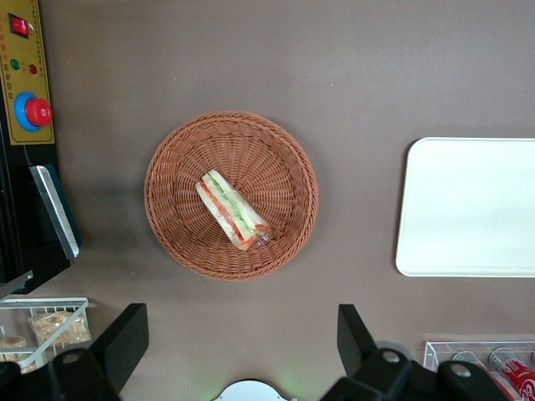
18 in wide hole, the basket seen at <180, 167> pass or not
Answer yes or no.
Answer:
Yes.
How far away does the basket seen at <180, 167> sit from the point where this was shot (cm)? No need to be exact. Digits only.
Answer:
57
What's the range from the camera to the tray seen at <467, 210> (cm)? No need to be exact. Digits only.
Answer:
60
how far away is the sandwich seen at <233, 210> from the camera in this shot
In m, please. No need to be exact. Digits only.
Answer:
0.51
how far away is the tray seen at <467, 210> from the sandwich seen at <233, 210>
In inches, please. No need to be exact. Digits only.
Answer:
17
